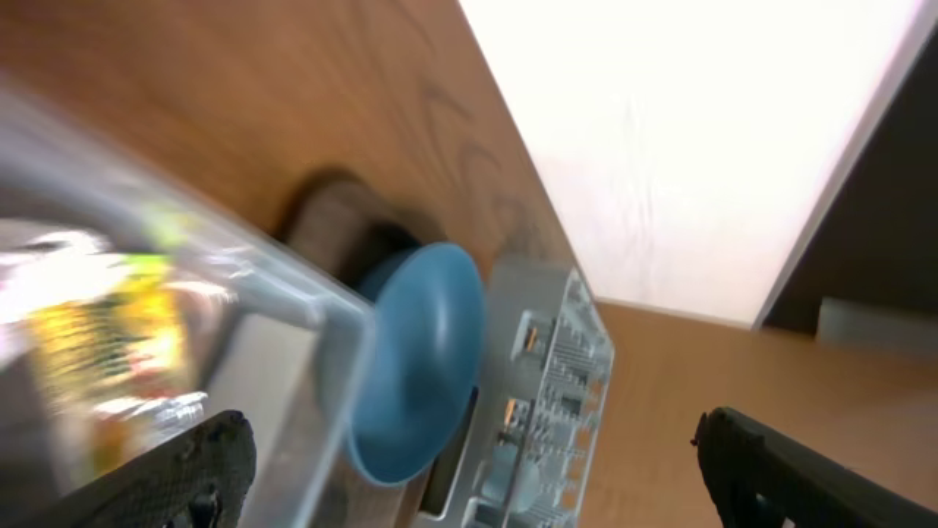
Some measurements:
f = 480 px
1. The blue plate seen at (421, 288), left or right of the fingertips, and how much?
Left by 4.7 cm.
2. how much further forward from the jaw tips to the blue plate
31.7 cm.
